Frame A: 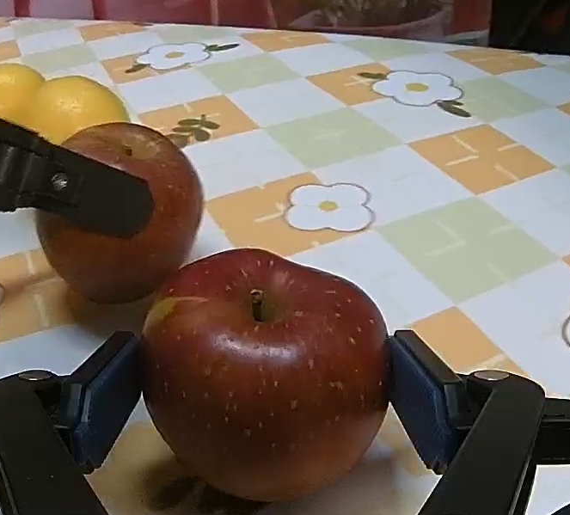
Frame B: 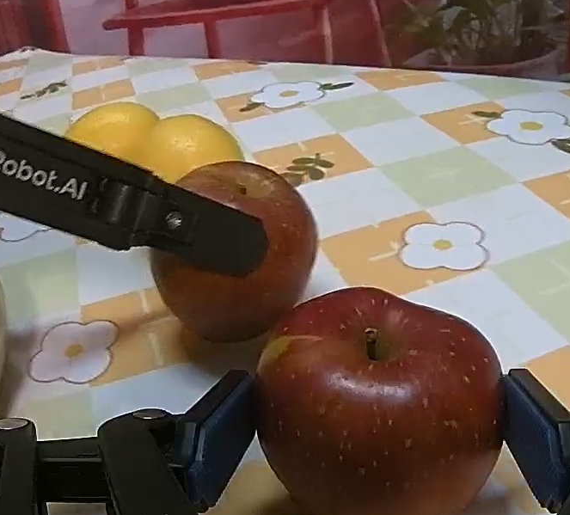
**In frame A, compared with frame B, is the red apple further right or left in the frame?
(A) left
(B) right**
A

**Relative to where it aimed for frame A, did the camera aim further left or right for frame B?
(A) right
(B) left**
B

